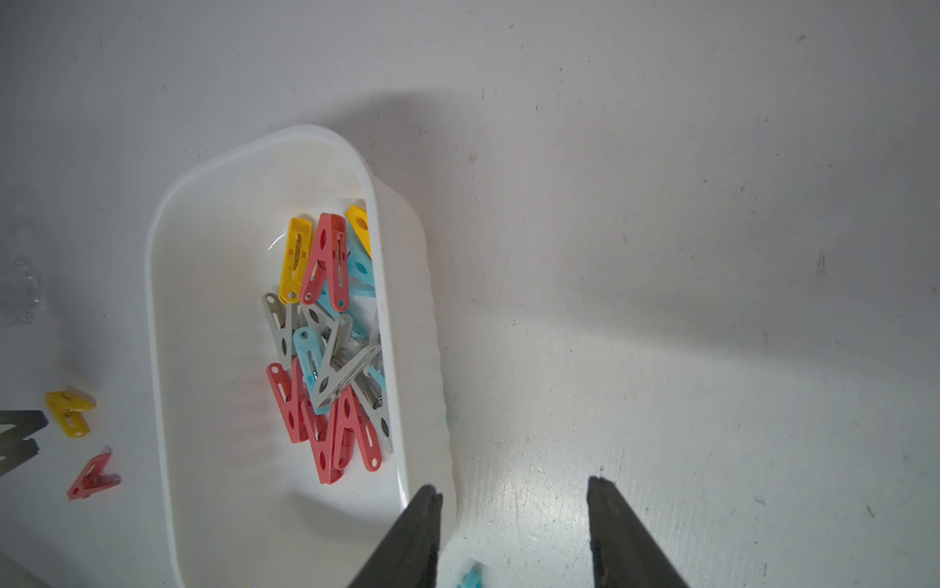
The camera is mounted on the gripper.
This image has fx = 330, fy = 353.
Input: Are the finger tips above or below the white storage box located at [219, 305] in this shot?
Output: below
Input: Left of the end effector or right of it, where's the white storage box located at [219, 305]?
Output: left
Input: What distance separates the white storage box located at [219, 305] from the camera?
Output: 0.219 m
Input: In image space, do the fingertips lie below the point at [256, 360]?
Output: yes
